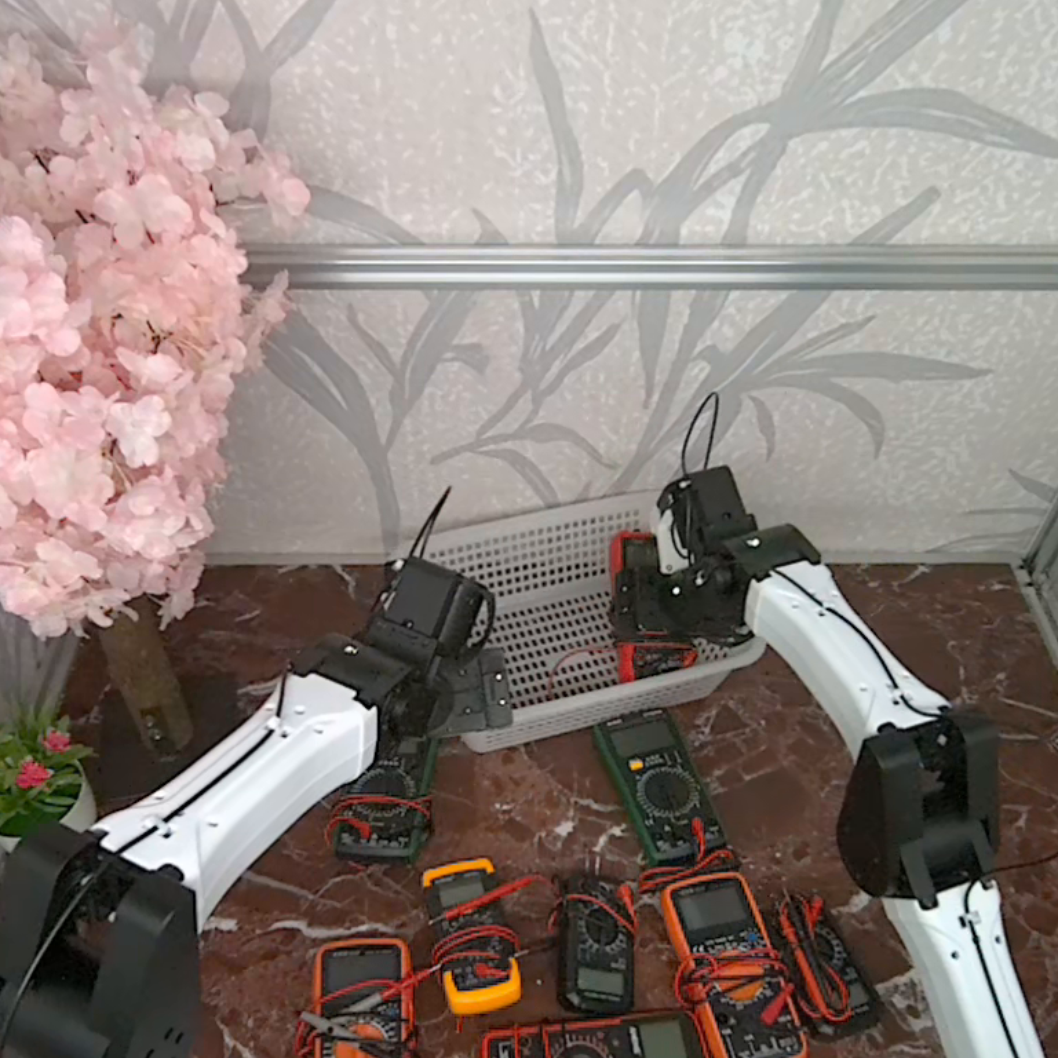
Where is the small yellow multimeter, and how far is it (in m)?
(485, 977), 0.858 m
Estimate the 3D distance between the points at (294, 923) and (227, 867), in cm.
43.5
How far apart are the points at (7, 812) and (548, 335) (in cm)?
68.5
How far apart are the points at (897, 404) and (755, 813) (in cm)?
47.9
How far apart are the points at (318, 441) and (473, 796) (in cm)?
43.9
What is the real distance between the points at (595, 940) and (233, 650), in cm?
53.8
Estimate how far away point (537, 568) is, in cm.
117.1
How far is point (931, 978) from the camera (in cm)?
69.7
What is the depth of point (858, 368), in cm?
107.6
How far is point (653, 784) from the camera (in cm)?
100.8
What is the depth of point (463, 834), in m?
1.000
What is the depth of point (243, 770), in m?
0.550
